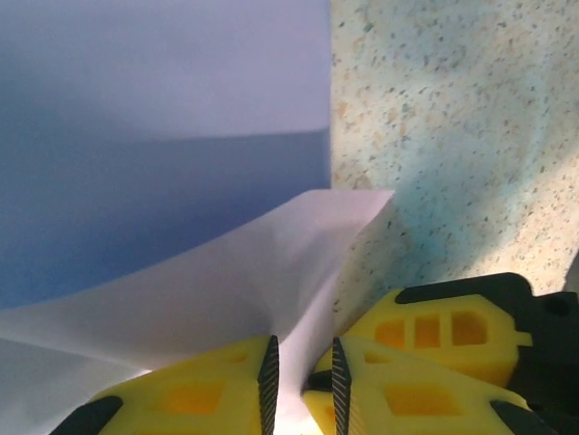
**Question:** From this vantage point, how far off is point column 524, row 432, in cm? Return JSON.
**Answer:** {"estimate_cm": 5.4}

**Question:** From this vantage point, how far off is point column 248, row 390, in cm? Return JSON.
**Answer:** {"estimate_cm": 6.6}

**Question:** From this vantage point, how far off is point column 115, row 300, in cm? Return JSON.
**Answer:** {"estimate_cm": 8.4}

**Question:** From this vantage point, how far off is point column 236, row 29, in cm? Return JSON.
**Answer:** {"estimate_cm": 8.5}

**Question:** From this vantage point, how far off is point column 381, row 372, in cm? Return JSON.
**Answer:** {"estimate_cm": 7.1}

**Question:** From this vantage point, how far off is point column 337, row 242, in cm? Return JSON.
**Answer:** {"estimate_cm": 12.0}

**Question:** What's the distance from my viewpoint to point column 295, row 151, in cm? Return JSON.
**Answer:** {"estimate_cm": 10.3}

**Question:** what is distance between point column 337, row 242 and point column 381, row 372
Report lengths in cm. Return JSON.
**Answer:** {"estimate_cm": 5.3}

